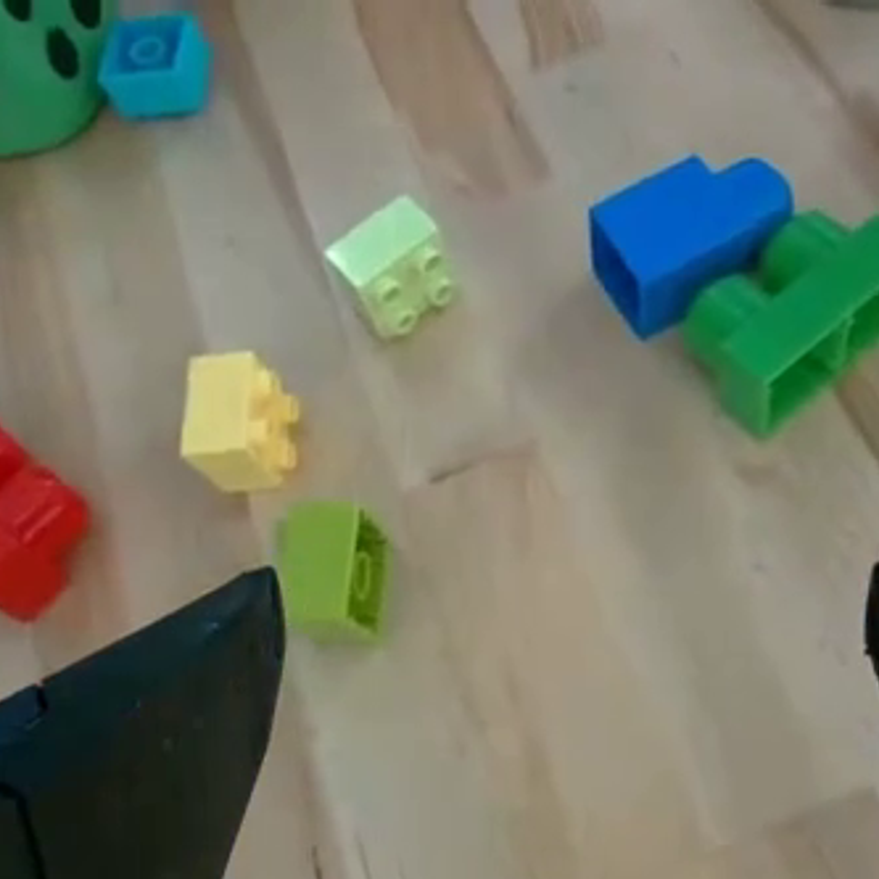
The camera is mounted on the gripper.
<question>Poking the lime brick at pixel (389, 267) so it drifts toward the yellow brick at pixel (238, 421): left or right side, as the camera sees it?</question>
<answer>Right.</answer>
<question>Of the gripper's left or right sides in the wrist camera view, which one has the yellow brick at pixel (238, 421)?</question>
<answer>Left.</answer>
